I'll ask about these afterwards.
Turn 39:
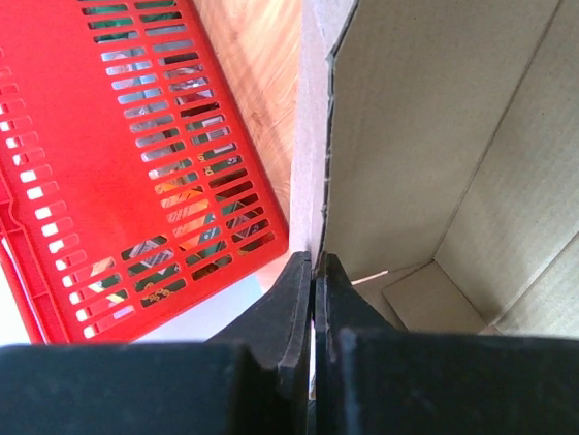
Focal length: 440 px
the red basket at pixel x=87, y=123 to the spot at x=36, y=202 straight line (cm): 8.4
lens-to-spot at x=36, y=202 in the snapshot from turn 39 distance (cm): 38.0
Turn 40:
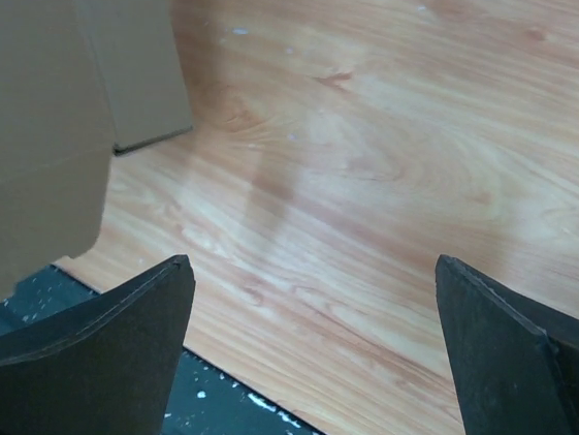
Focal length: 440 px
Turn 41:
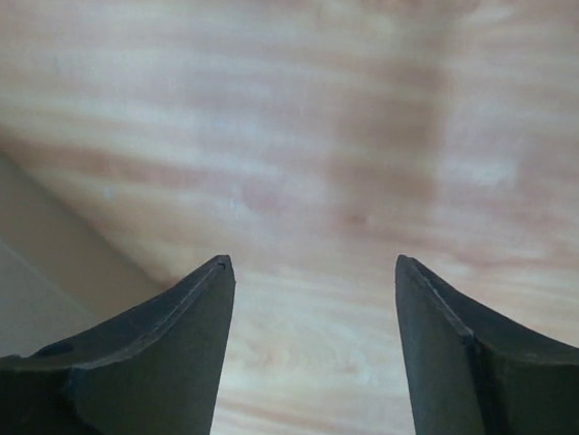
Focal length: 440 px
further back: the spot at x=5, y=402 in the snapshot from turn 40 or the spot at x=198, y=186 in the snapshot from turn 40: spot at x=198, y=186 in the snapshot from turn 40
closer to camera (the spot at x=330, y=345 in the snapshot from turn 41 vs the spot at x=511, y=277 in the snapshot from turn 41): spot at x=511, y=277 in the snapshot from turn 41
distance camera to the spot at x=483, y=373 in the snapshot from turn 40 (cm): 10.2
